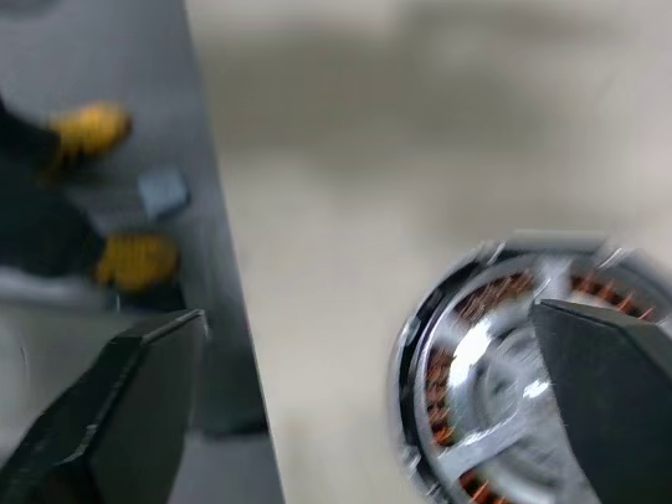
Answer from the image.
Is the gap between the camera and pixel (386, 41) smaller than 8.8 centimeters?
No.
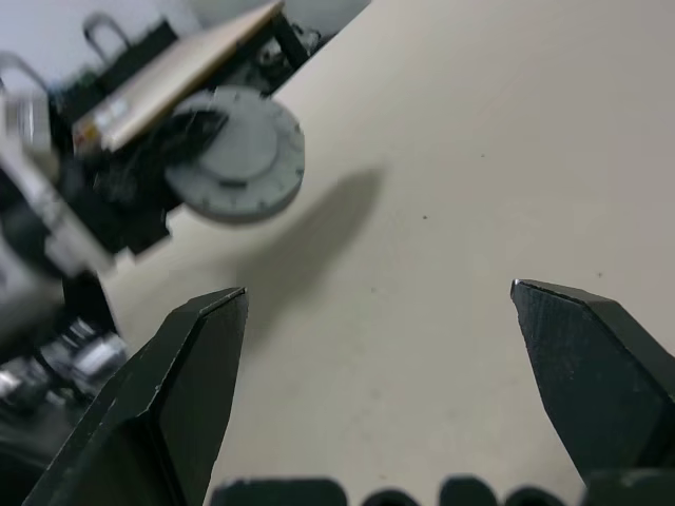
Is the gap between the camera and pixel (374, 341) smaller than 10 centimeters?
No.
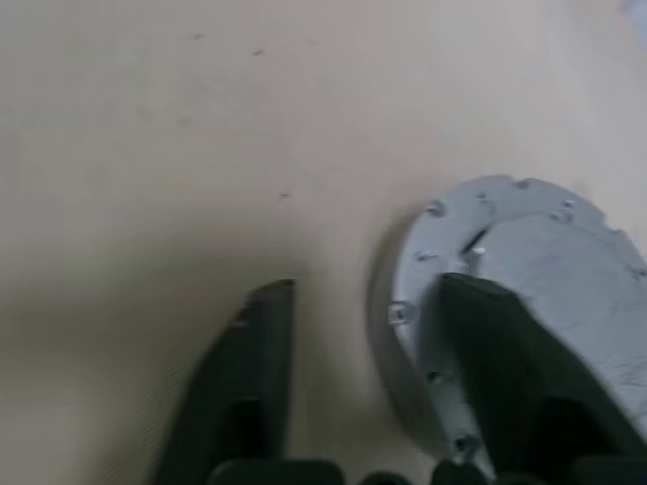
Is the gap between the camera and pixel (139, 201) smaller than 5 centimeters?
No.
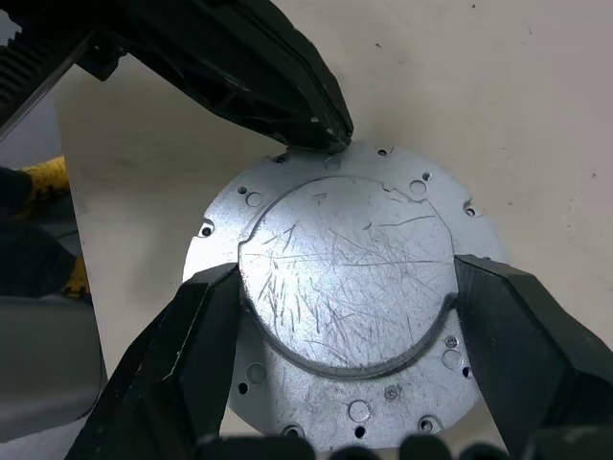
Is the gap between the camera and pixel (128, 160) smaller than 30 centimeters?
Yes.
